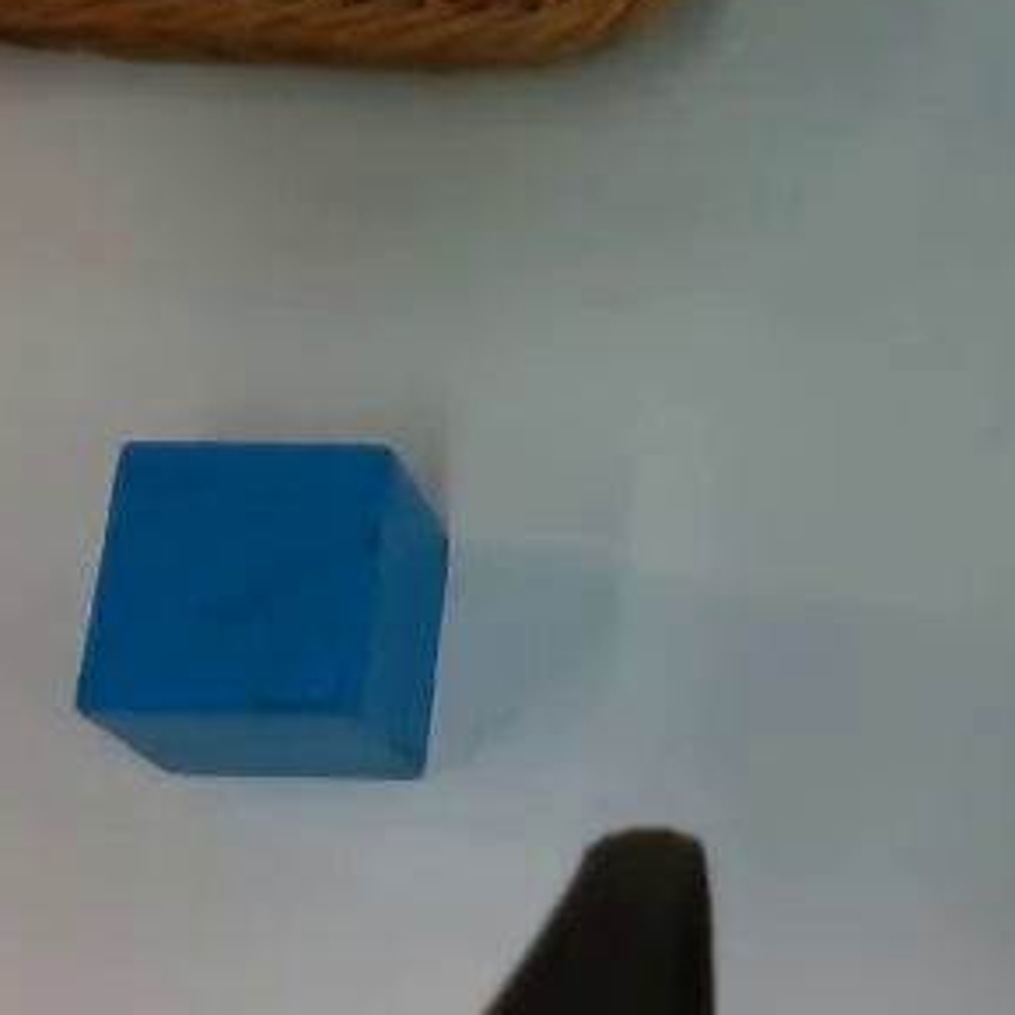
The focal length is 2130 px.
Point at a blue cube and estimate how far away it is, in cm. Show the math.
Pixel: (271, 579)
Opposite edges: (91, 605), (440, 613)
Size in pixels = √((440 - 91)² + (613 - 605)²) = 349 px
Actual size ≈ 6.4 cm
Distance from the camera = focal length · actual size / size in pixels = 2130 · 6.4 / 349 = 39.1 cm
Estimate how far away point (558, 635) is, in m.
0.412
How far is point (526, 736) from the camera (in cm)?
40.4
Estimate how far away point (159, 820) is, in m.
0.404
